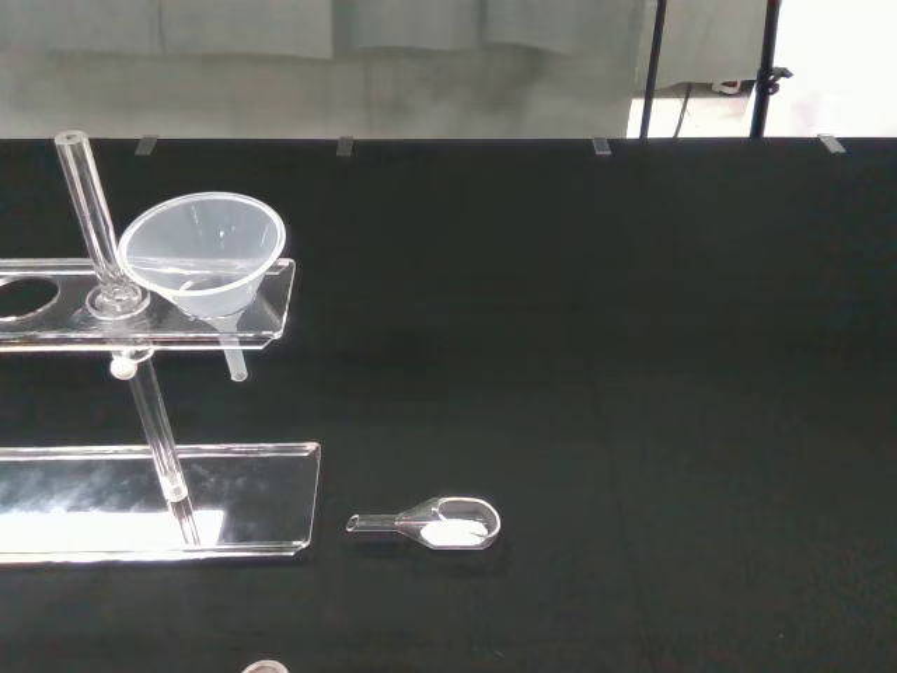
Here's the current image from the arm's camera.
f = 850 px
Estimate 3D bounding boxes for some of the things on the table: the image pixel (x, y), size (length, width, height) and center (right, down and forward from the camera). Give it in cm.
clear plastic scoop: [450, 522], [10.5, 3.0, 1.8], [-1.7, 13.1, 59.8] cm

